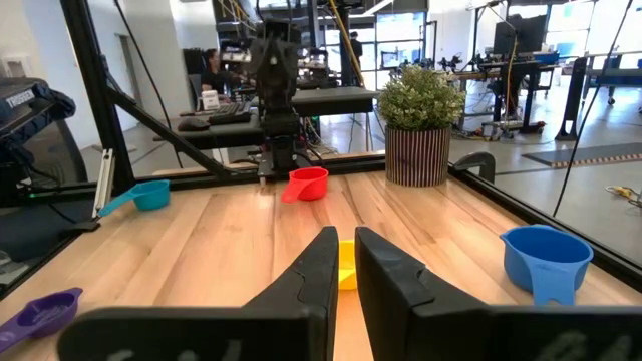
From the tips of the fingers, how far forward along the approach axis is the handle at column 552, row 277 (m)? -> 0.160
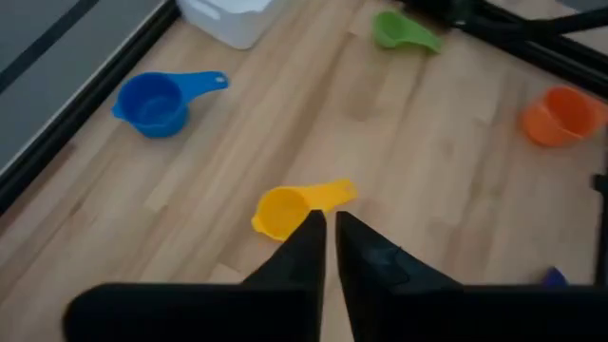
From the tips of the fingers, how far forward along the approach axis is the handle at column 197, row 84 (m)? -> 0.321
